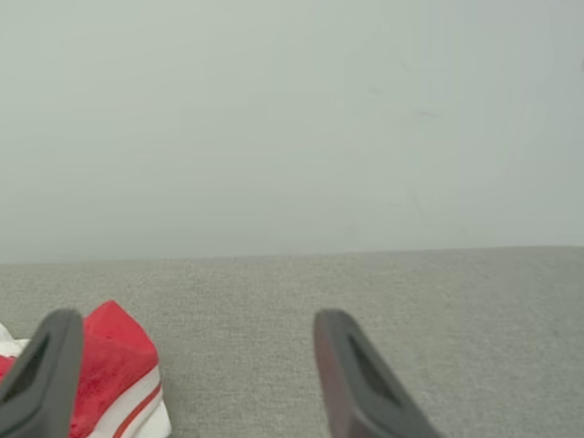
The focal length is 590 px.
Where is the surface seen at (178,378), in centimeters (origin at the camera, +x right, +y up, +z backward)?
(-6.8, -9.6, -33.7)

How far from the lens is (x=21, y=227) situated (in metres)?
0.664

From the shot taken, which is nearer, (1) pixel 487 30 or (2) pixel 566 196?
(1) pixel 487 30

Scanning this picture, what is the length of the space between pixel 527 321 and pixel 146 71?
42.5cm

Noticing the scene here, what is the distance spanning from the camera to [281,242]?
0.689 m

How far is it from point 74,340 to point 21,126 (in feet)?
1.964

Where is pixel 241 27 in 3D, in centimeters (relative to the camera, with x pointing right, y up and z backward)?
(-5.2, 18.7, -59.5)

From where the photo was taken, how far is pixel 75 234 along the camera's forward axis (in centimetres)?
67.2

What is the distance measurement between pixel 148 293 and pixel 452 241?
0.394 m

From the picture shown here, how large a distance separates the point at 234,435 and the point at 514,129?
0.481m

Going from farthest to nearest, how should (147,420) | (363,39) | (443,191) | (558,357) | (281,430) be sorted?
(443,191), (363,39), (558,357), (281,430), (147,420)

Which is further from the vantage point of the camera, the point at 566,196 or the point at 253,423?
the point at 566,196

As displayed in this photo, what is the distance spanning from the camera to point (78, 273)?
473mm

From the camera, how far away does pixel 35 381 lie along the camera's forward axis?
80mm

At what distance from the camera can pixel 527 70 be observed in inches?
24.69

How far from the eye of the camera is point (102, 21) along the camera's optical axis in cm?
58.2

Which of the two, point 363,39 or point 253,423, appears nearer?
point 253,423

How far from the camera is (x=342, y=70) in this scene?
0.617 metres

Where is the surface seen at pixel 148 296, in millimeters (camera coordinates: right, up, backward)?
(-109, -58, -429)

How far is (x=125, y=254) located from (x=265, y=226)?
0.568 feet

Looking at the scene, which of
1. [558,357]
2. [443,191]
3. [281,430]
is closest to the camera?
[281,430]

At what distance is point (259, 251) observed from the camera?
69.4 cm

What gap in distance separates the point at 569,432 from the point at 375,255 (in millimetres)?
229
